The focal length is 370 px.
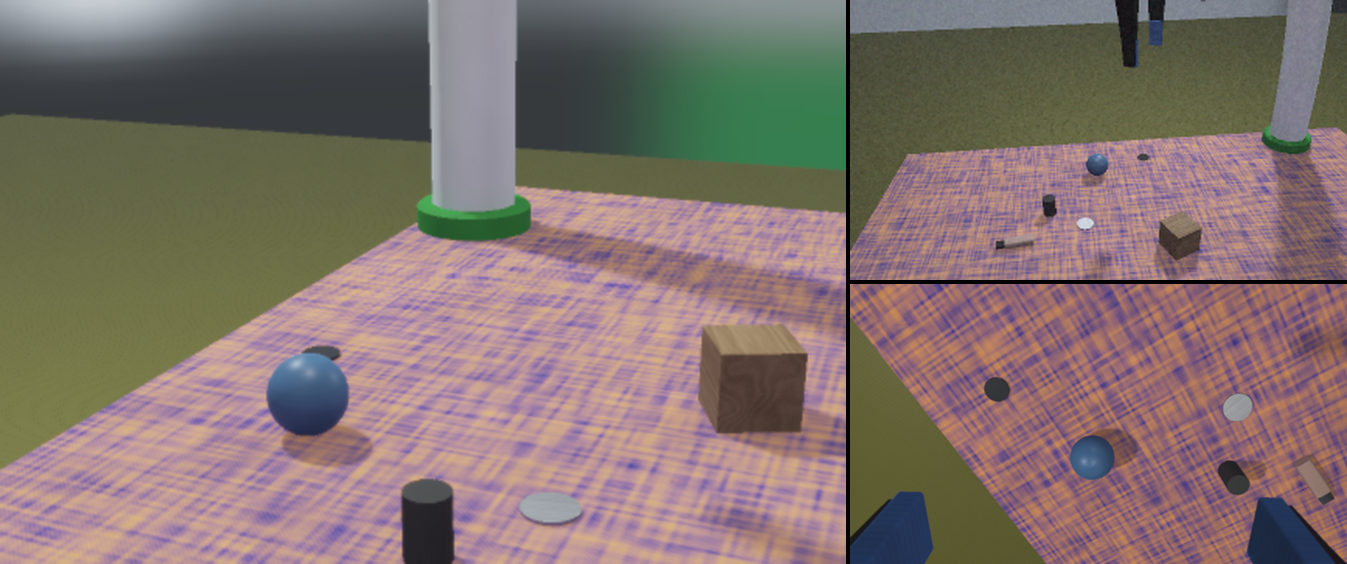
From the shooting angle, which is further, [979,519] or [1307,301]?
[979,519]

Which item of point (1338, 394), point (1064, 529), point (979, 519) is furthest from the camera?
point (979, 519)

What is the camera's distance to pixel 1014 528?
1349 mm

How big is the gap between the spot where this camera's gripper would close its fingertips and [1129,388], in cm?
23.7

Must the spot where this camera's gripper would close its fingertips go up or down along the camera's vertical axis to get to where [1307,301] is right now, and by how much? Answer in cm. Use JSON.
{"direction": "up", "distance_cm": 12.6}

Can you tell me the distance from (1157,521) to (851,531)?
1414 mm

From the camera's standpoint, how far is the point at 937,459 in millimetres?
1260

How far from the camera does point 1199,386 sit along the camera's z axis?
0.329 m

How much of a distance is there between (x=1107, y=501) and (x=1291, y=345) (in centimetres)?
21.9

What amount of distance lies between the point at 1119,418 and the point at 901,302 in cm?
20.8

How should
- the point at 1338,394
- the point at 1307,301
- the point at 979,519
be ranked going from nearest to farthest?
the point at 1307,301 < the point at 1338,394 < the point at 979,519

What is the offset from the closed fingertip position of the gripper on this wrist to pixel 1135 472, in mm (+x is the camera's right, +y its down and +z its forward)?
(37, 19, 257)

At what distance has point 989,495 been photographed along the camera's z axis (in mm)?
1304

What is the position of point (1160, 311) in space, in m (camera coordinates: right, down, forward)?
(0.051, -0.092, 0.308)

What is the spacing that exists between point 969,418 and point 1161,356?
0.183 meters

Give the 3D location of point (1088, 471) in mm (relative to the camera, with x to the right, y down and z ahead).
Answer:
(-9, 40, 317)

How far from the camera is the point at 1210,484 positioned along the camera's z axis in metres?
0.363

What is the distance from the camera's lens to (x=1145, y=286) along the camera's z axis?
0.988 ft

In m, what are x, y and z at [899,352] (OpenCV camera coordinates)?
(-0.173, -0.062, 0.325)

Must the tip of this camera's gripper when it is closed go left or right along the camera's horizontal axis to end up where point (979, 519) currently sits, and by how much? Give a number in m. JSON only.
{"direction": "left", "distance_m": 0.425}

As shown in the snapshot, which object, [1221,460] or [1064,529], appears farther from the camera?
[1064,529]

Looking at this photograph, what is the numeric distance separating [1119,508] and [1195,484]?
78 mm

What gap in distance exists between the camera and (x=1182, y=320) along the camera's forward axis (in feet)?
1.016

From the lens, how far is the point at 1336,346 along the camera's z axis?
314 mm

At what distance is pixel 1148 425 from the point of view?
1.126 feet

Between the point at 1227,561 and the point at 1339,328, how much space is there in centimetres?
24.8
